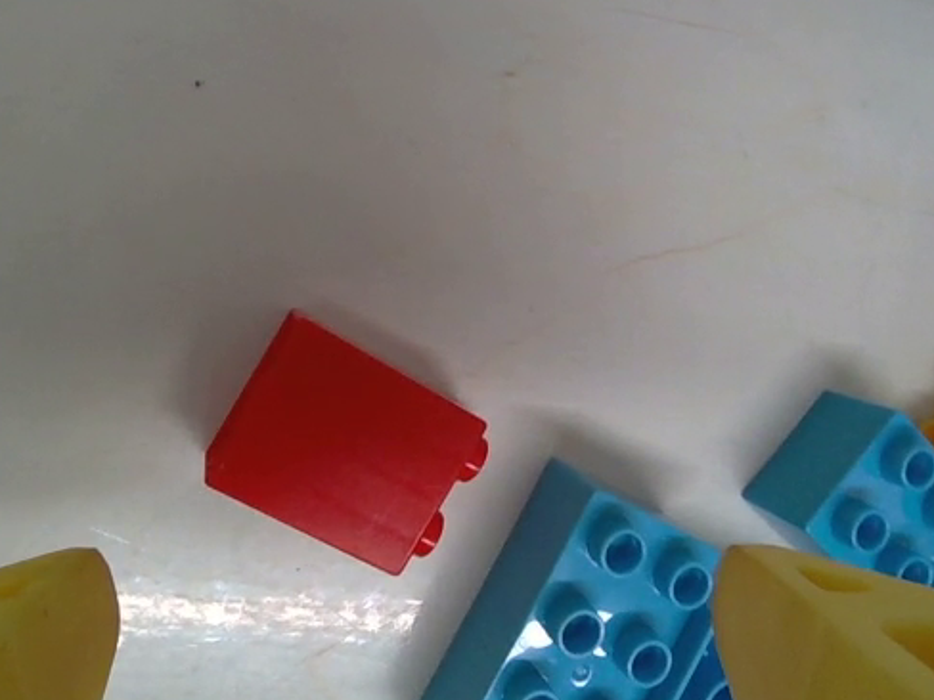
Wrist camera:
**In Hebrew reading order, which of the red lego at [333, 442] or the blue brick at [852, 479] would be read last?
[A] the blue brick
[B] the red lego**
[B]

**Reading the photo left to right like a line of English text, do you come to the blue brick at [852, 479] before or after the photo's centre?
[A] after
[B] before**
[A]

